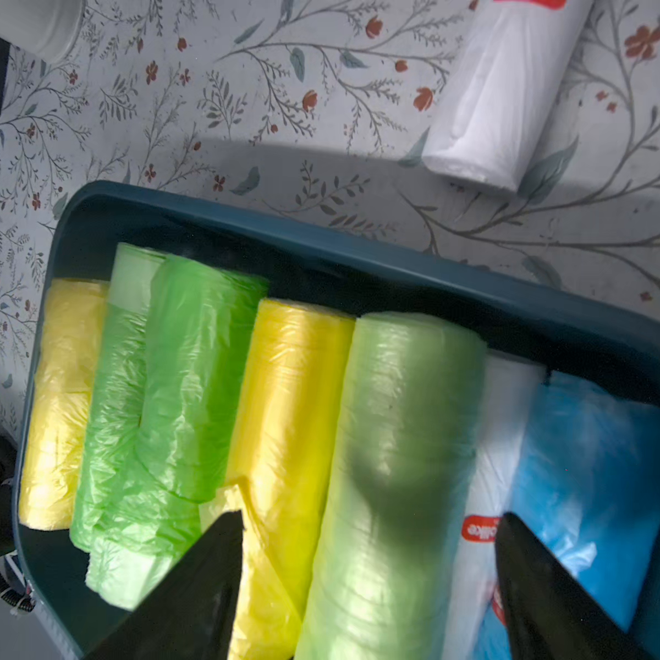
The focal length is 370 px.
The approach depth from the fingertips to the pale green roll at (403,428) is about 24 millimeters.
To point right at the pale green roll at (403,428), I need to shift 9 millimeters right and 12 millimeters up.
